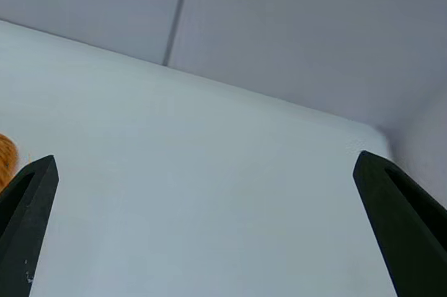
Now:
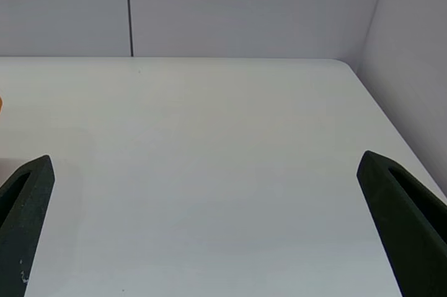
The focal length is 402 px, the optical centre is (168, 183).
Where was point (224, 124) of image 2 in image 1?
[247, 201]
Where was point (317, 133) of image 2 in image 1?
[337, 238]
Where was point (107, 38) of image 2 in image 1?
[143, 39]
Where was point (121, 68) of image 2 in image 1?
[150, 82]
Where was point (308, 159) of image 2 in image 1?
[322, 277]
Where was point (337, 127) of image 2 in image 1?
[359, 234]
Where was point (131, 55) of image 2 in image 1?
[164, 63]
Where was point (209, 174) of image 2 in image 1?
[220, 275]
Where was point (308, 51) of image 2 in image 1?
[350, 112]
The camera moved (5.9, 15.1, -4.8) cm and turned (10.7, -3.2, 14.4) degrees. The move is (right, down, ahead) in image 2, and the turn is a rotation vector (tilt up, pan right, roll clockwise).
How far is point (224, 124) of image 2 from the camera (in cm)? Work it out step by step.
Same point in image 1: (247, 201)
Lens distortion: small
Without the rotation = (247, 201) rotated by (-10.7, 3.2, -14.4) degrees = (284, 254)
Parallax in y = 254 − 124 = 130 px
Pixels from centre = 254 − 183 = 71 px
Depth = (focal length × move down − pixels from centre × move ahead) ÷ parallax = (402 × 15.1 − 71 × (-4.8)) ÷ 130 = (6070.2 − (-340.8)) ÷ 130 = 6411 ÷ 130 = 49.3 cm
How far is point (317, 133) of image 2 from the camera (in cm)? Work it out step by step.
Same point in image 1: (337, 238)
Lens distortion: small
Without the rotation = (337, 238) rotated by (-10.7, 3.2, -14.4) degrees = (389, 269)
Parallax in y = 269 − 133 = 136 px
Pixels from centre = 269 − 183 = 86 px
Depth = (focal length × move down − pixels from centre × move ahead) ÷ parallax = (402 × 15.1 − 86 × (-4.8)) ÷ 136 = (6070.2 − (-412.8)) ÷ 136 = 6483 ÷ 136 = 47.7 cm
